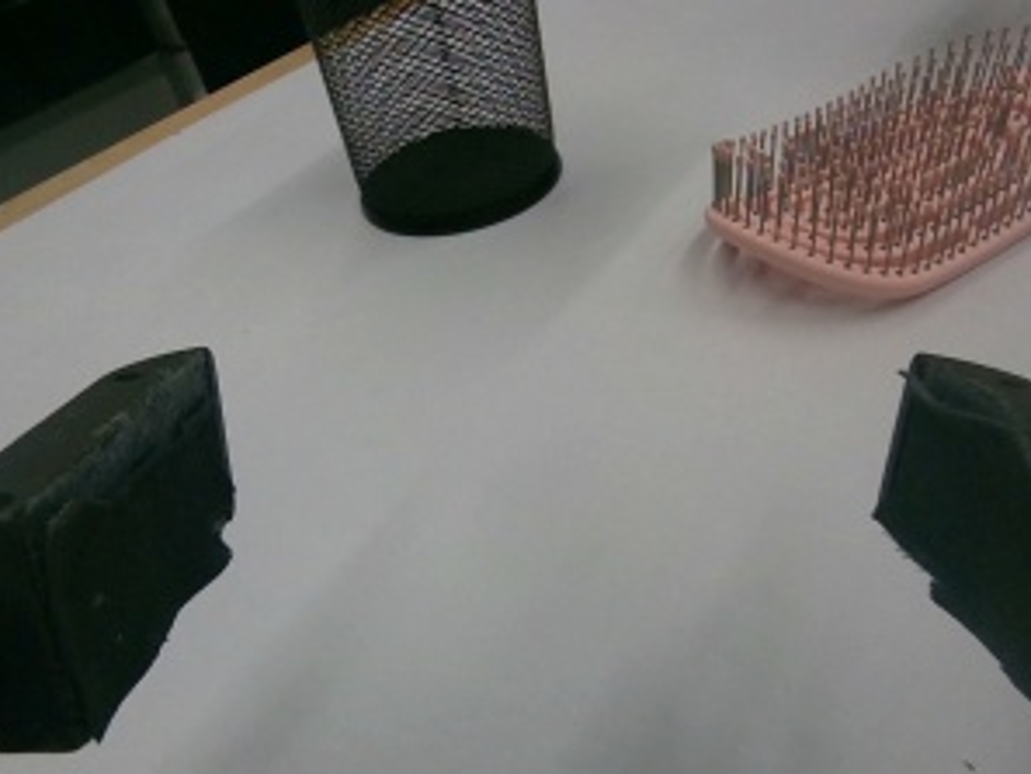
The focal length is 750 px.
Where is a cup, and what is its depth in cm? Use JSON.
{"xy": [439, 95], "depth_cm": 25.1}
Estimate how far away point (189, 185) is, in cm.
36.6
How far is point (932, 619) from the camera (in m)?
0.139
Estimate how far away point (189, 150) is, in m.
0.401
